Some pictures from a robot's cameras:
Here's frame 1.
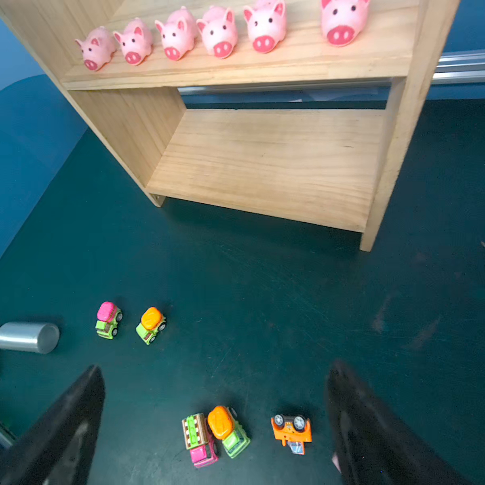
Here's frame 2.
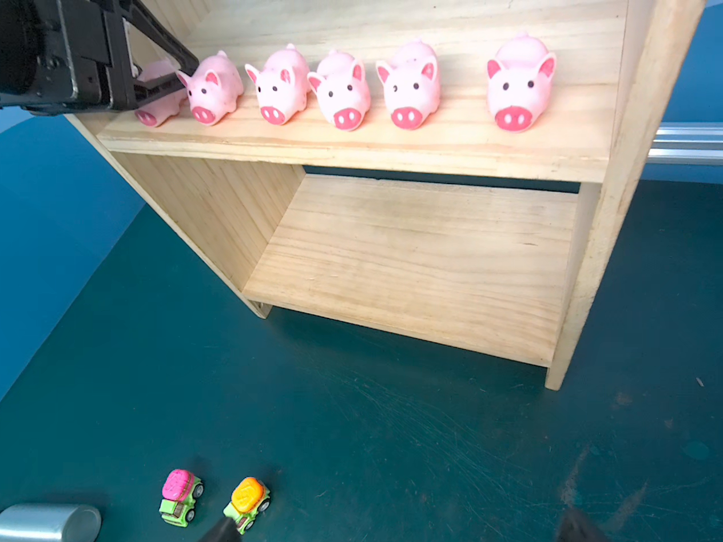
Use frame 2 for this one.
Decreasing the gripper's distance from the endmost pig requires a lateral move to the right.
